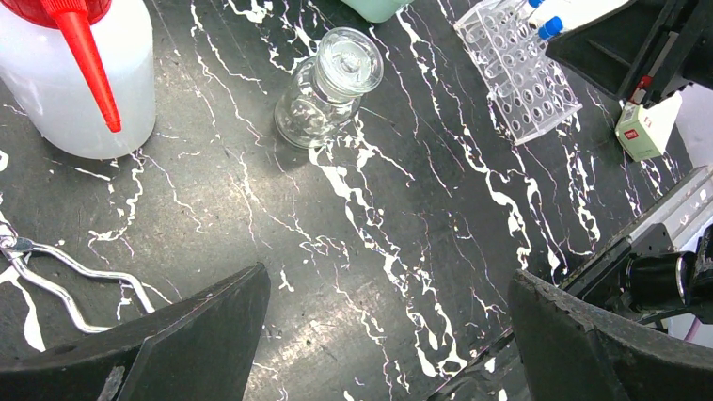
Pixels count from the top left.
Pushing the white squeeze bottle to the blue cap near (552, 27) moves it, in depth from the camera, farther
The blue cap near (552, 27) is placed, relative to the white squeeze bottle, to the right in this shot.
